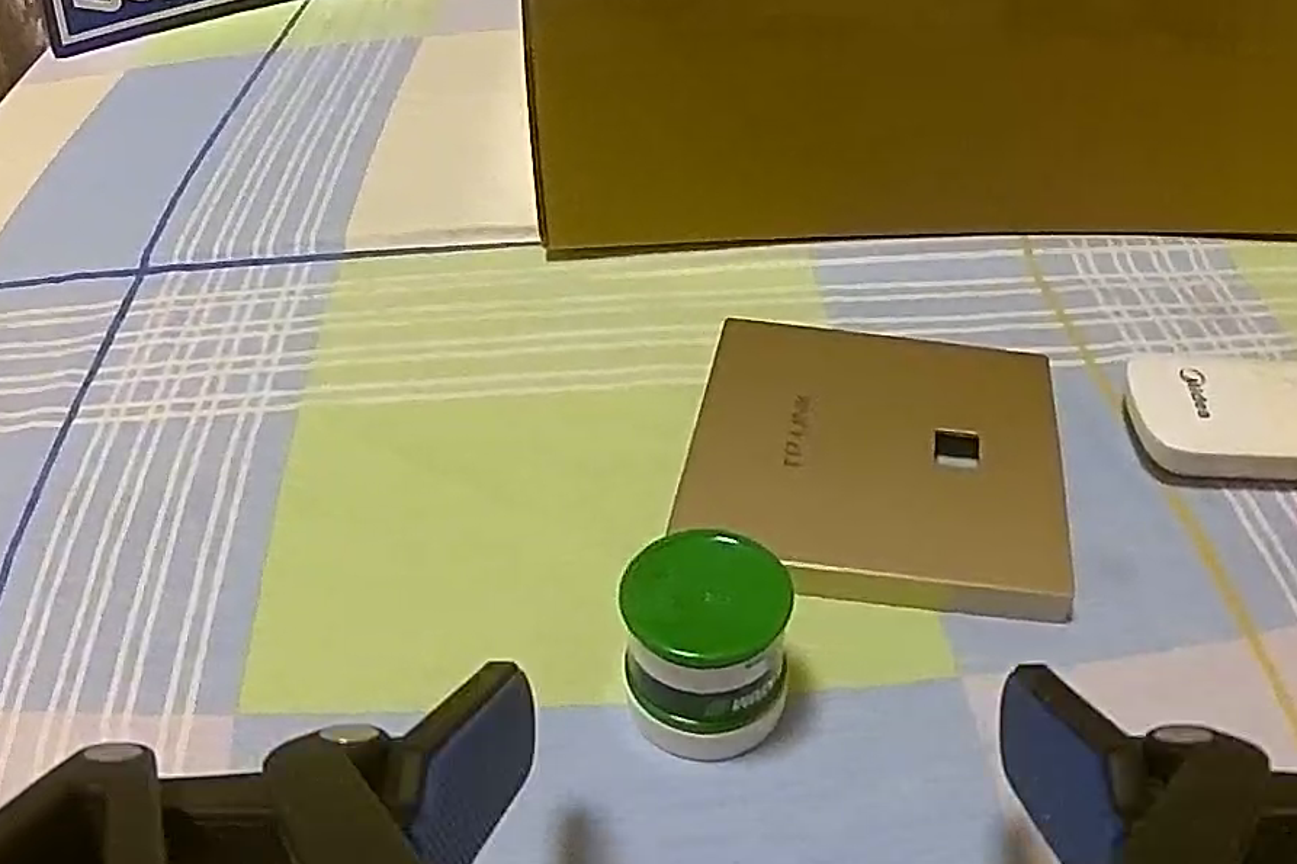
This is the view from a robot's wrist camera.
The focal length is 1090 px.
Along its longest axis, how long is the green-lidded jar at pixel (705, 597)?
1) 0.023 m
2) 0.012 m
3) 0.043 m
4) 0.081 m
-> 3) 0.043 m
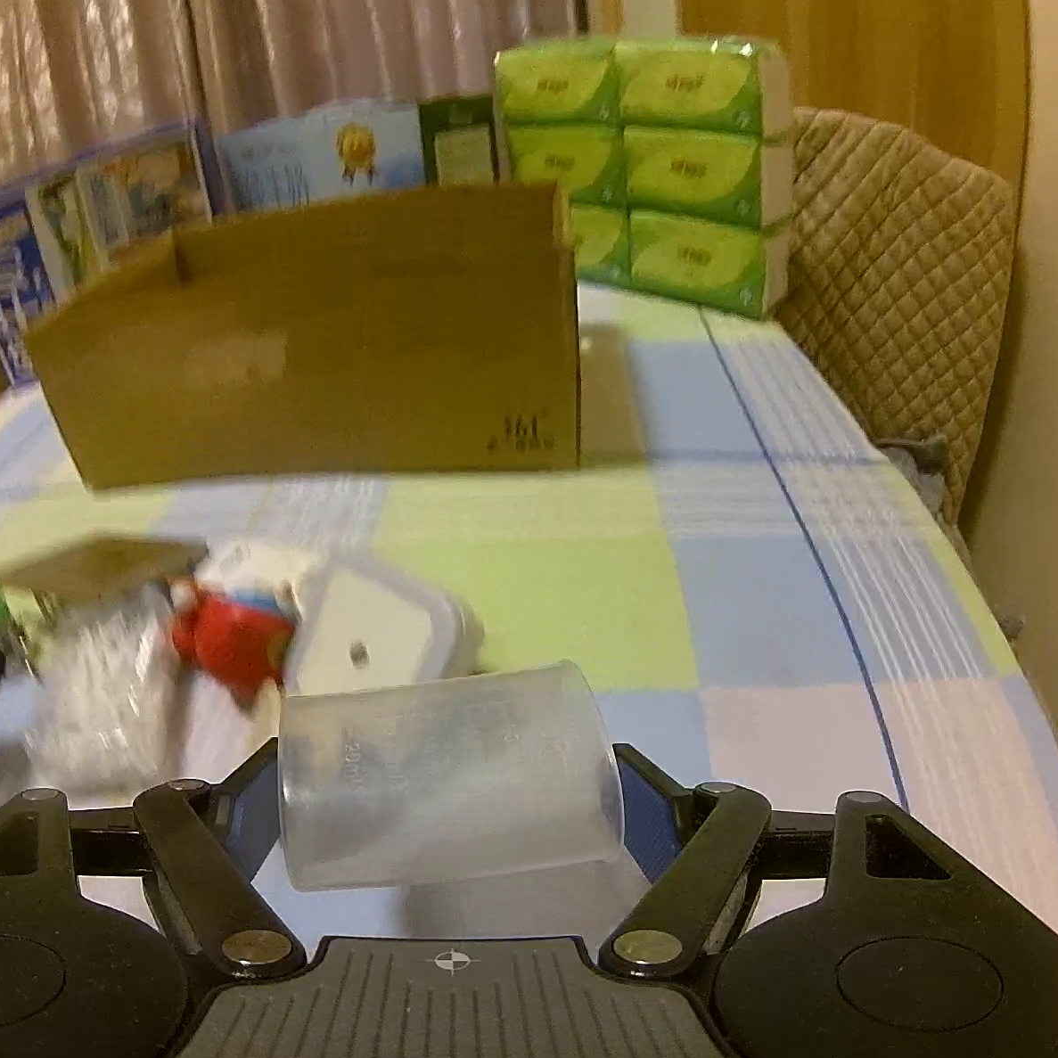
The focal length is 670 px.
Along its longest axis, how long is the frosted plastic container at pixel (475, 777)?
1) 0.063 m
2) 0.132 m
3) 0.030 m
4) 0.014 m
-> 1) 0.063 m
